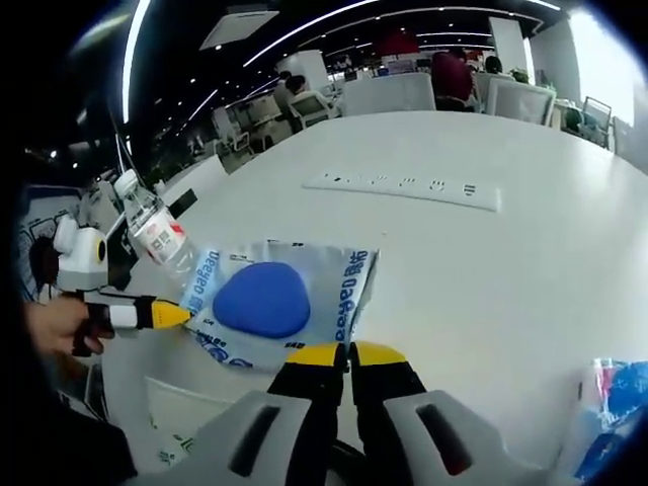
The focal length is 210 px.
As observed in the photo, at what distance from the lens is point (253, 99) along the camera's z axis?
3903 millimetres

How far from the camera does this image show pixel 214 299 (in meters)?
0.20

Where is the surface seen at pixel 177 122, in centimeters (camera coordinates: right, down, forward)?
(-386.3, -297.6, 333.5)

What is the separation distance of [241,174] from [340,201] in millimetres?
473

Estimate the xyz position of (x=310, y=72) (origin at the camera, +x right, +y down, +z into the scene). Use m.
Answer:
(-0.646, -3.829, 3.516)

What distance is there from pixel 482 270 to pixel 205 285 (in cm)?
29.6

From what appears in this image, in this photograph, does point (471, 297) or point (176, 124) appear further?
point (176, 124)

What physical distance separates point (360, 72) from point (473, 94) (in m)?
1.94

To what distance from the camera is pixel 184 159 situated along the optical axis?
364.2cm

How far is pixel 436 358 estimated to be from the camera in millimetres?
124

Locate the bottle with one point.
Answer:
[154, 235]

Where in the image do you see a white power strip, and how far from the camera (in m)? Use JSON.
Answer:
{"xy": [405, 187], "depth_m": 0.290}

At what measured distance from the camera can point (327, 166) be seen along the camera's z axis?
1.408ft

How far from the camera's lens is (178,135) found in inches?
132.09

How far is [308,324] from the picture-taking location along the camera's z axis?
0.542 feet

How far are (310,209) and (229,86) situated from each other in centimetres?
581.6

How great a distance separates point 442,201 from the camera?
9.77 inches

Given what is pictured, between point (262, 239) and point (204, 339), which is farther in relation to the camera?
point (262, 239)

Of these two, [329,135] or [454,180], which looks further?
[329,135]
